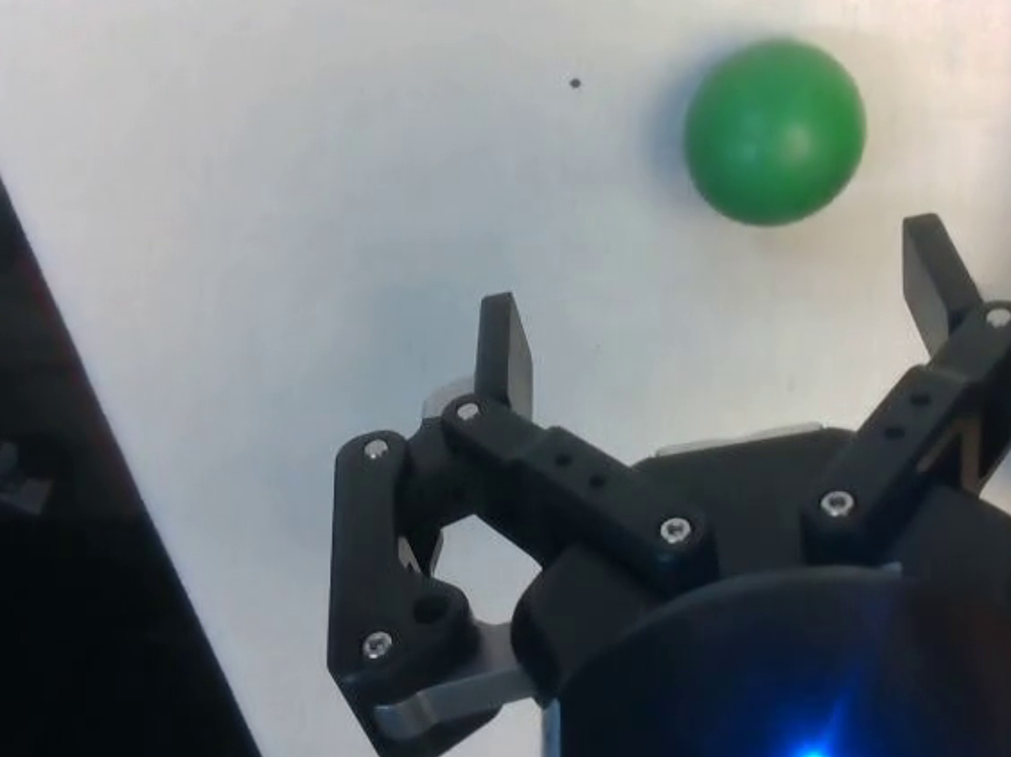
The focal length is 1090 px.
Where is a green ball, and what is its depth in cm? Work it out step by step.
Pixel: (776, 119)
Edge pixels: (774, 42), (774, 223)
Apparent size = 223 - 42 = 181 px
Physical size ≈ 4.2 cm
Distance = focal length * physical size / apparent size = 1090 * 4.2 / 181 = 25.3 cm
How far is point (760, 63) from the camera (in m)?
0.256
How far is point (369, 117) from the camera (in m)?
0.300
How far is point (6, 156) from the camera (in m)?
0.317
